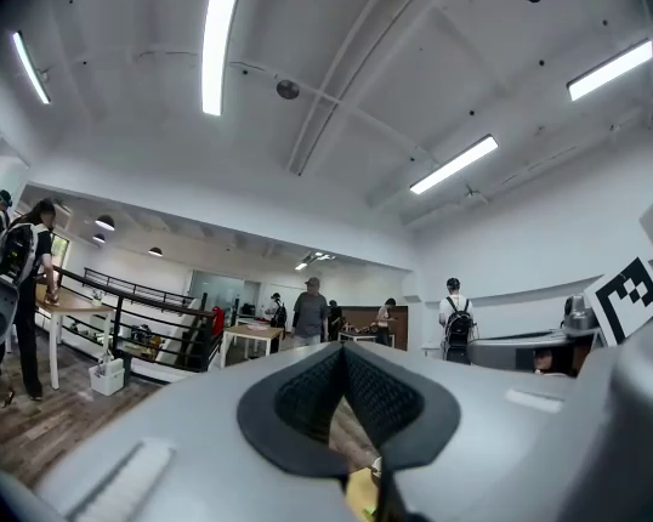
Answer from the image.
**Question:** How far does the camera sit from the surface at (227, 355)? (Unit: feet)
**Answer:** 12.0

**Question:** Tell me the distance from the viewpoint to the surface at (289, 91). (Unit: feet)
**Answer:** 4.1

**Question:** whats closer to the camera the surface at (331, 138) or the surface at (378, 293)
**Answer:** surface at (331, 138)

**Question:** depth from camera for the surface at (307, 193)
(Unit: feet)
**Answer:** 10.4

